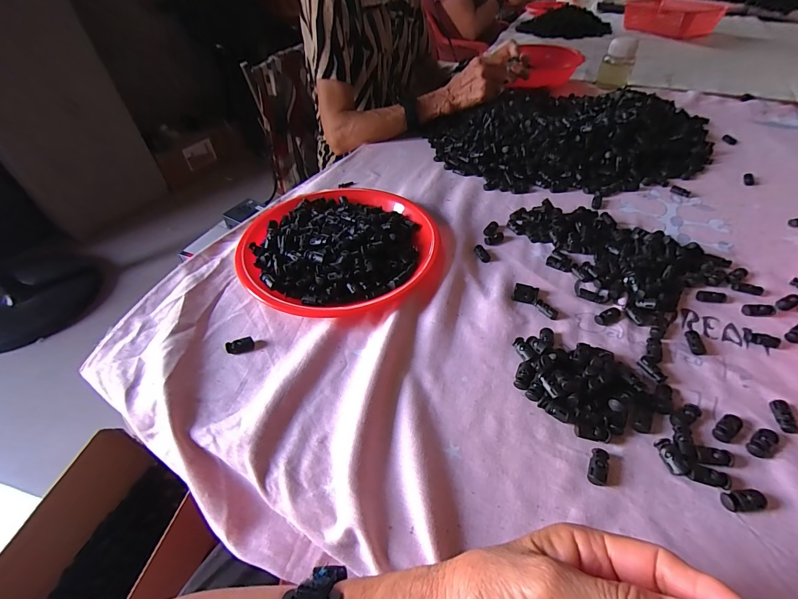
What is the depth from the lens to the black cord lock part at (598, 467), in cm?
29.0
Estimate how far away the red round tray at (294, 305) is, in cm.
48.5
